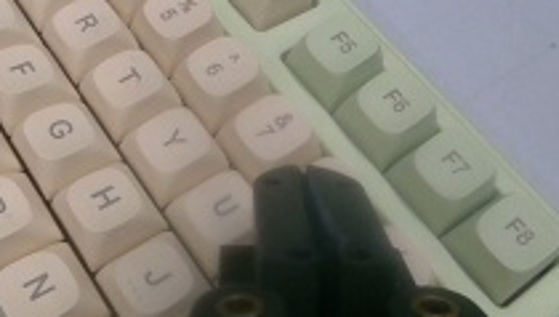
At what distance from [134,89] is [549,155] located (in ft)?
0.424

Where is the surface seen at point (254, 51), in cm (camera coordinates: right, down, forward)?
(-0.6, -2.6, 14.3)

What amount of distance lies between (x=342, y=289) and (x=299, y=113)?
59mm

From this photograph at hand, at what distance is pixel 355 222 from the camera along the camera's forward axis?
3.34 inches

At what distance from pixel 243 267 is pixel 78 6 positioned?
84 mm

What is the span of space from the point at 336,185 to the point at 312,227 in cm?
1.2

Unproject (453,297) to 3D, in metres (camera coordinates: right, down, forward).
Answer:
(0.022, 0.018, 0.073)

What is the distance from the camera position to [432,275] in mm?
114

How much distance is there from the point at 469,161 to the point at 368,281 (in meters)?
0.059

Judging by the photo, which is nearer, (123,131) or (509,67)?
(123,131)

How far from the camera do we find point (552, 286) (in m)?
0.122

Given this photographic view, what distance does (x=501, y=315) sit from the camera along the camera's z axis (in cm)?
11.8

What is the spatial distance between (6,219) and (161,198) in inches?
1.17

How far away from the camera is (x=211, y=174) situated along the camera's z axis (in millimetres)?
120

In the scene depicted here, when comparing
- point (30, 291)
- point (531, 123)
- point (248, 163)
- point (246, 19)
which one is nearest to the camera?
point (30, 291)

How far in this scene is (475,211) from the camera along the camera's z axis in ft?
0.399

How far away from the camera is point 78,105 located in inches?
4.91

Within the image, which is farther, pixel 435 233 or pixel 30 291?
pixel 435 233

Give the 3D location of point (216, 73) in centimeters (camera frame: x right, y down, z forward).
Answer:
(-1.4, -1.9, 13.1)

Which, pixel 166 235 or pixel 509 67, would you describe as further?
pixel 509 67

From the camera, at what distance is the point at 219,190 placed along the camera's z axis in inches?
4.64

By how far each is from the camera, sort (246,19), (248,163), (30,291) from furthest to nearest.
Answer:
(246,19), (248,163), (30,291)

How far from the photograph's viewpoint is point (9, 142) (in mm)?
124
